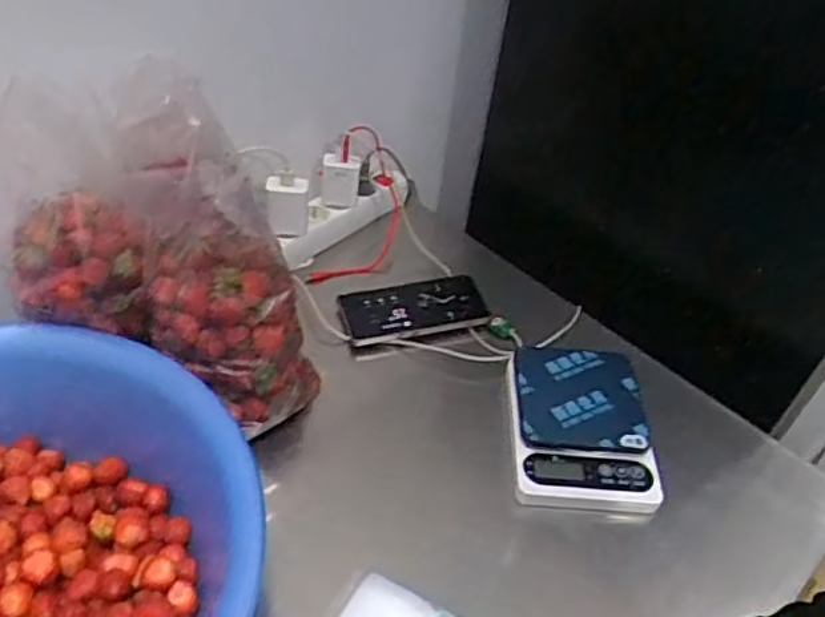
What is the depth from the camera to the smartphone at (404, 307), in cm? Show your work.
Opposite edges: (341, 323), (483, 298)
True size across the line of sight ≈ 16.8 cm
Size in the image = sqrt((483 - 341)^2 + (323 - 298)^2) = 144 px
Focal length ≈ 750 px
Depth = focal length * true size / size in the image = 750 * 16.8 / 144 = 87.5 cm
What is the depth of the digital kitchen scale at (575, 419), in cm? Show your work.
Opposite edges: (584, 349), (584, 509)
True size across the line of sight ≈ 16.3 cm
Size in the image = 509 - 349 = 160 px
Depth = focal length * true size / size in the image = 750 * 16.3 / 160 = 76.4 cm
